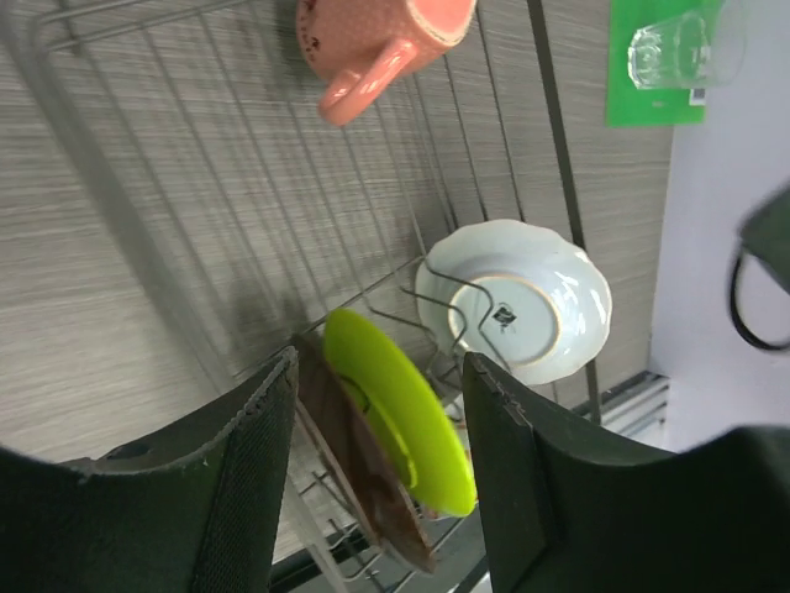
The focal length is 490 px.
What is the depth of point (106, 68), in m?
0.24
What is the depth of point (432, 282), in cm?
37.5
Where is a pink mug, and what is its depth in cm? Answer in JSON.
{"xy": [361, 43], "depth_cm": 24.7}
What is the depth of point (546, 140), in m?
0.47
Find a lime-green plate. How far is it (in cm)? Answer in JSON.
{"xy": [396, 398], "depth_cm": 25.5}
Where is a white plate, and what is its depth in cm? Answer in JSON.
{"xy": [547, 308], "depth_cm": 33.7}
